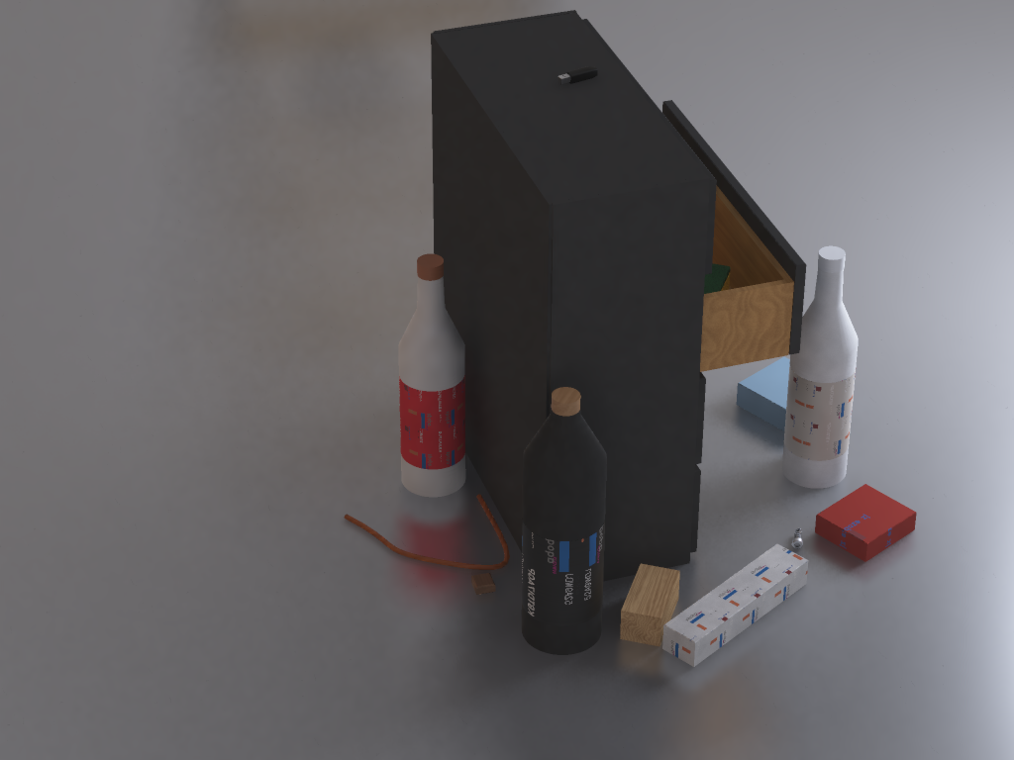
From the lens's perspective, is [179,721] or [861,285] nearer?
[179,721]

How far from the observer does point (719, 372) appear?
3359 mm

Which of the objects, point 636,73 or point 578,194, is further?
point 636,73

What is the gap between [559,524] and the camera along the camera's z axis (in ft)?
9.209

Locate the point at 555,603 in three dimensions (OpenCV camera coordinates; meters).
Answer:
(0.051, 0.238, 2.866)

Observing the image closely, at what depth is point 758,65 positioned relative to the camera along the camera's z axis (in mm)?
4041

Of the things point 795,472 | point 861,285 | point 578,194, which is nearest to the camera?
point 578,194

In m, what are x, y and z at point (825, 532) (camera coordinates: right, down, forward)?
(0.364, 0.175, 3.072)

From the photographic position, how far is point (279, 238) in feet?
11.882

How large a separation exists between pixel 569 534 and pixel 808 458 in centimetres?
43.6

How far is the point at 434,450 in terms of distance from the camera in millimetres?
3104

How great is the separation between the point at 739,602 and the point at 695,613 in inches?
2.05

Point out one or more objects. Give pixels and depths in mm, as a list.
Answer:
- plug (578,75): 2925 mm
- block (650,605): 2914 mm

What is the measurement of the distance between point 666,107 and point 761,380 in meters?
0.365

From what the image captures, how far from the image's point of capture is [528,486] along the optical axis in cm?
280.6

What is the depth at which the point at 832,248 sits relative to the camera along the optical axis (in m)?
3.027

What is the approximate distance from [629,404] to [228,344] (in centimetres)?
71.6

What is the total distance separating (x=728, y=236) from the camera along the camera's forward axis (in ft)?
9.918
